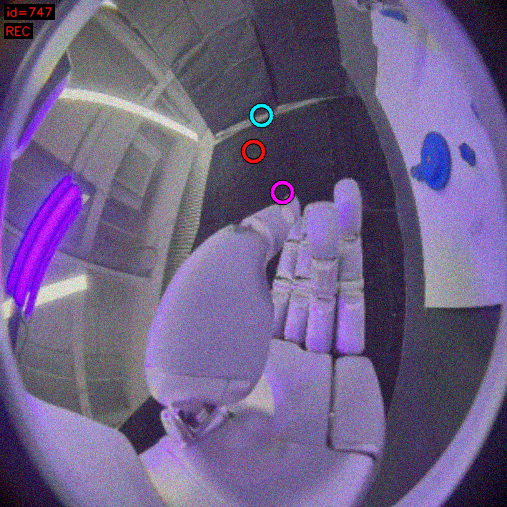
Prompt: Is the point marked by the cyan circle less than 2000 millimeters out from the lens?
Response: yes

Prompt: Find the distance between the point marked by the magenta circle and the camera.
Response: 839 millimeters

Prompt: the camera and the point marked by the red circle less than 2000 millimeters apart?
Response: yes

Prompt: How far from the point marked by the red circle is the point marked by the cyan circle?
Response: 384 millimeters

